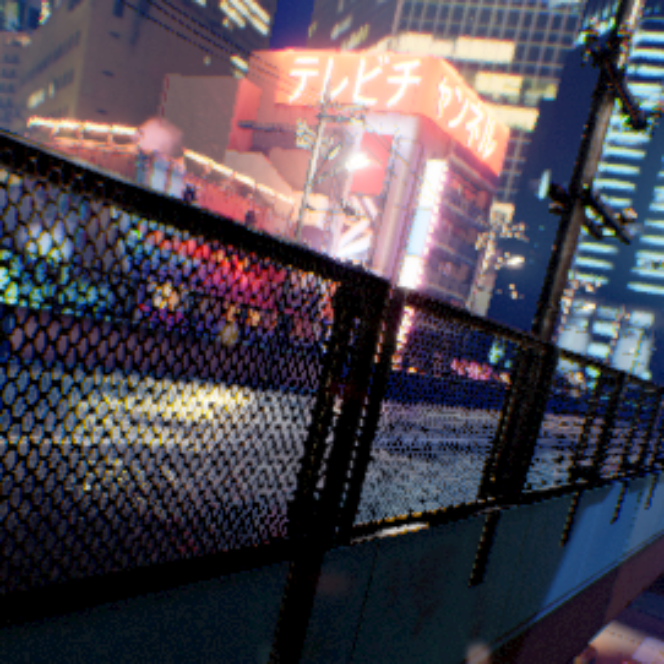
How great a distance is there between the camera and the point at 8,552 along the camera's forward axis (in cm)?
631

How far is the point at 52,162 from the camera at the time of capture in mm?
1902

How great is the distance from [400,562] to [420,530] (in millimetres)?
245

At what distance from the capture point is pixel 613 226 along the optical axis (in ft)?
26.2

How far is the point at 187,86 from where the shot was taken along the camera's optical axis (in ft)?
221

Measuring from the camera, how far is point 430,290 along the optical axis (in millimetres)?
64972

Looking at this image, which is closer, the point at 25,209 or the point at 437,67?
the point at 25,209

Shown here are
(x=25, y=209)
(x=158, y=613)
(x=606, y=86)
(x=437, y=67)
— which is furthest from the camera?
(x=437, y=67)

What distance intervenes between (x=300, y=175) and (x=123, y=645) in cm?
6061

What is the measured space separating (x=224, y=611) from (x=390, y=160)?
58.3 m

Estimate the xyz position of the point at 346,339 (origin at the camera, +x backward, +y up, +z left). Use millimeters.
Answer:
(-3455, -60, -65)

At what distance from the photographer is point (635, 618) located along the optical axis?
43361 millimetres

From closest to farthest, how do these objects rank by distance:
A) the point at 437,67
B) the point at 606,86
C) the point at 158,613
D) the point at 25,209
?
1. the point at 158,613
2. the point at 606,86
3. the point at 25,209
4. the point at 437,67

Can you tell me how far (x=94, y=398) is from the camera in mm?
15975

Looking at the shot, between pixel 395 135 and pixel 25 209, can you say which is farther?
pixel 395 135

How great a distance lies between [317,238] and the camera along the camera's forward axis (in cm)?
6209

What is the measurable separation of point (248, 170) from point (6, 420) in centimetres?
5255

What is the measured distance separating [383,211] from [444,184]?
6933 millimetres

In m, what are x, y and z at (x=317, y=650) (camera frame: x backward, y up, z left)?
(-3.69, -1.60, 0.07)

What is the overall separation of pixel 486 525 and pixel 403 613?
1185 millimetres

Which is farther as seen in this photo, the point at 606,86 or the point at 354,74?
the point at 354,74

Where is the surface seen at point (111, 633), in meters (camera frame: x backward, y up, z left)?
(-2.45, -1.00, 0.73)

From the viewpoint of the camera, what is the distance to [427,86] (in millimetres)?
58991
